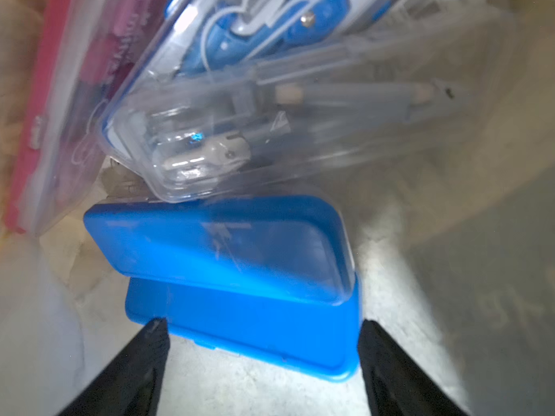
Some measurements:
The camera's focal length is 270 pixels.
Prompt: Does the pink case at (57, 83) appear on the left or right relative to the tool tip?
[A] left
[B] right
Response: [A]

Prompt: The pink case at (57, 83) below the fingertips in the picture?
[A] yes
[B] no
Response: [B]

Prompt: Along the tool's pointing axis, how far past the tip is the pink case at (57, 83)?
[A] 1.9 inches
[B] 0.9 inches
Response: [A]

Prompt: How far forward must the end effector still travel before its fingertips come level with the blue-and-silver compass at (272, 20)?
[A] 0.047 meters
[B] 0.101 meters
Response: [A]

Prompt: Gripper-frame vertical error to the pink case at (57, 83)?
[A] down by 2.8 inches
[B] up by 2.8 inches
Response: [B]

